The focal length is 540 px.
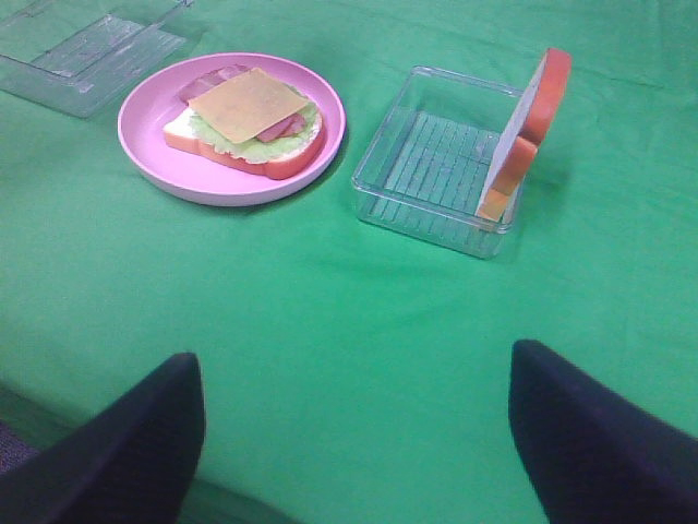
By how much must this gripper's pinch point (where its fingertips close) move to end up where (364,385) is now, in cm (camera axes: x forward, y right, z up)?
(25.1, 1.1, -6.6)

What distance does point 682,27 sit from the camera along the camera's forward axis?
2.408 feet

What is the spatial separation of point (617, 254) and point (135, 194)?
41.4 centimetres

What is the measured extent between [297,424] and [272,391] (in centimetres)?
2.8

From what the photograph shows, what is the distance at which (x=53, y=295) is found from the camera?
405mm

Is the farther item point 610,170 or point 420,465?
point 610,170

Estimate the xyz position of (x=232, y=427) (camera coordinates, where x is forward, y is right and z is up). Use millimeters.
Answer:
(349, -74, -118)

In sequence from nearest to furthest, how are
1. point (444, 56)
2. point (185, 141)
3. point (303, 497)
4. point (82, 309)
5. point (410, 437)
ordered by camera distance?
point (303, 497) < point (410, 437) < point (82, 309) < point (185, 141) < point (444, 56)

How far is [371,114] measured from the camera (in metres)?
0.571

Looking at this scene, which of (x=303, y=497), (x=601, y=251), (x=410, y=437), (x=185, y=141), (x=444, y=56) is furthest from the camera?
(x=444, y=56)

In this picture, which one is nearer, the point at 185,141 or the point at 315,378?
the point at 315,378

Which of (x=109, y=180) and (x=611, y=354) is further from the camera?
(x=109, y=180)

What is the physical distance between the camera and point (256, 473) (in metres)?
0.332

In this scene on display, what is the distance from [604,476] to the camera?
0.082m

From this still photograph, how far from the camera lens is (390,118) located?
1.719 feet

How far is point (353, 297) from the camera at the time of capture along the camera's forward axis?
0.418 metres

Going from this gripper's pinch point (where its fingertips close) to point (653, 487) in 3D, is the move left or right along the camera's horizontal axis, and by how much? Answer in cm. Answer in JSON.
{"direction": "right", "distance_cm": 3.8}

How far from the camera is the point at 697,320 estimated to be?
42.3cm

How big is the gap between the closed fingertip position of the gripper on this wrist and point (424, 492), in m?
0.244

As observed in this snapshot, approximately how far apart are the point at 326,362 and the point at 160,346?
0.116m

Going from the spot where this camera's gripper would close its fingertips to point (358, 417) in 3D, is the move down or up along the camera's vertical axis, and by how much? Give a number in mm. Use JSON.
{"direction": "down", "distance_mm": 83}

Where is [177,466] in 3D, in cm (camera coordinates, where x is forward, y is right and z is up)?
(10.3, -3.2, -4.2)

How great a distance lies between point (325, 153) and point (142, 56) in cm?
26.1

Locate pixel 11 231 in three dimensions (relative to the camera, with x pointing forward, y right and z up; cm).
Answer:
(44.0, -27.0, 0.8)

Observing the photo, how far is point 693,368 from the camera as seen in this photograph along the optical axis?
39.4 centimetres

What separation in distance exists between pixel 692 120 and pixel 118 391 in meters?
0.617

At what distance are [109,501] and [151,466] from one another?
0.015 m
